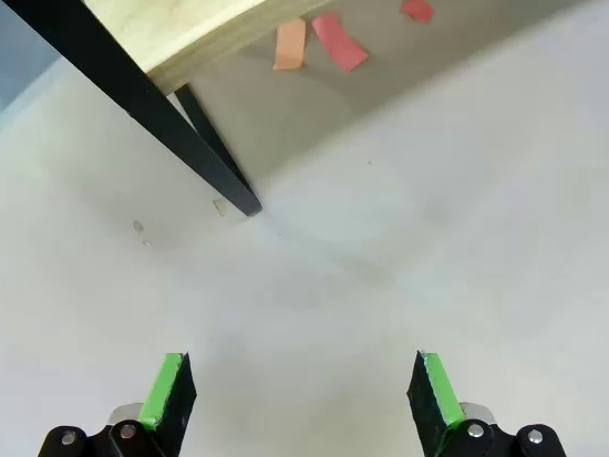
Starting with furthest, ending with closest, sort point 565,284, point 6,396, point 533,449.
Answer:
point 6,396
point 565,284
point 533,449

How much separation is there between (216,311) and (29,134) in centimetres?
22.9

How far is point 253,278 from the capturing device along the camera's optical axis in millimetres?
243

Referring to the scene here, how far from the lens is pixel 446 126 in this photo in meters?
0.248

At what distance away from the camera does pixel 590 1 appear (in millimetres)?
257

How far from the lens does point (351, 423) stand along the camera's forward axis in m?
0.223

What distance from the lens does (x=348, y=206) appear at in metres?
0.245

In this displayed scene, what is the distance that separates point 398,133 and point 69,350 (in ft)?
0.898

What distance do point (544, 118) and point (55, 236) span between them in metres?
0.365

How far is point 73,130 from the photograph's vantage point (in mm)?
277

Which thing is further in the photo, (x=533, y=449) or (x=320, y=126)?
(x=320, y=126)

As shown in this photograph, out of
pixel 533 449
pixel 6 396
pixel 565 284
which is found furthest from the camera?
pixel 6 396

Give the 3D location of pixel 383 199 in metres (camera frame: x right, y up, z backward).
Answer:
(0.049, 0.018, -0.244)

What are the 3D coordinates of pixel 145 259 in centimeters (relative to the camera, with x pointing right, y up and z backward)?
(-10.5, -2.0, -25.2)

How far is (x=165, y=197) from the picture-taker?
25.8 centimetres

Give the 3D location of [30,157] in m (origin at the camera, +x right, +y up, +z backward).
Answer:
(-0.227, 0.062, -0.278)

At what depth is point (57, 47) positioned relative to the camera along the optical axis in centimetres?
6.6

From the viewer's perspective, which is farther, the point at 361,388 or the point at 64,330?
the point at 64,330

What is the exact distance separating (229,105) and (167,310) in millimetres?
143

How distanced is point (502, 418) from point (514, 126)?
19.3cm

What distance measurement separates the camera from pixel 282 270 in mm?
242

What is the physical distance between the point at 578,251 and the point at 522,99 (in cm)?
11.2
